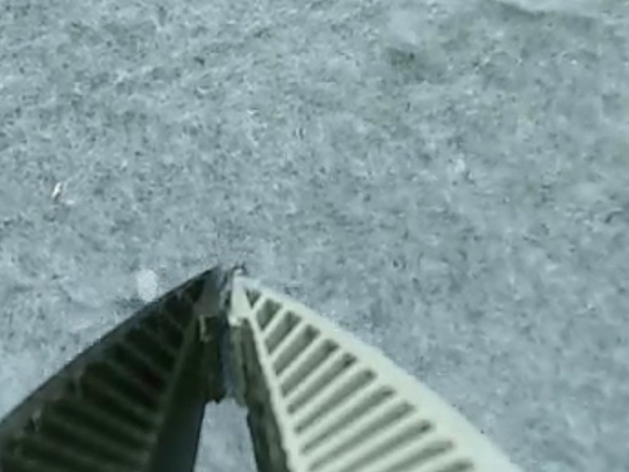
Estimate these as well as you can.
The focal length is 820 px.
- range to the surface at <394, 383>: 0.10 metres.
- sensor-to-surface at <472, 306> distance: 0.16 metres.
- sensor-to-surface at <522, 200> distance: 0.15 metres.
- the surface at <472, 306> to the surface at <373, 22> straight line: 0.06 metres.
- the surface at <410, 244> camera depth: 0.16 metres.
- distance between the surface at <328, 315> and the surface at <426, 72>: 0.05 metres.
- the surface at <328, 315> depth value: 0.16 metres.
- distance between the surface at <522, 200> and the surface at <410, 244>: 0.02 metres.
